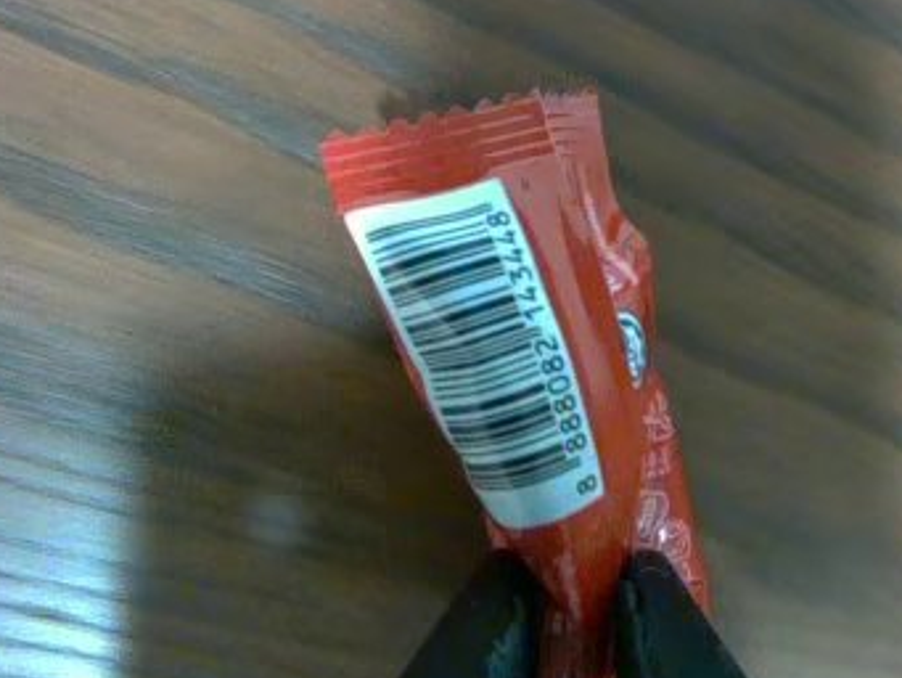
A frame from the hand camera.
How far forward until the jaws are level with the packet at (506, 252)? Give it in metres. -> The gripper's remaining advance to be level with the packet at (506, 252) is 0.006 m.
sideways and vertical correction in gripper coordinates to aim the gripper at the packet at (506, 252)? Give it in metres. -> To line the gripper up with the packet at (506, 252) in its own frame, it should move 0.004 m to the left and 0.039 m up.
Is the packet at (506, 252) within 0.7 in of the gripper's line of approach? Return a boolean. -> False
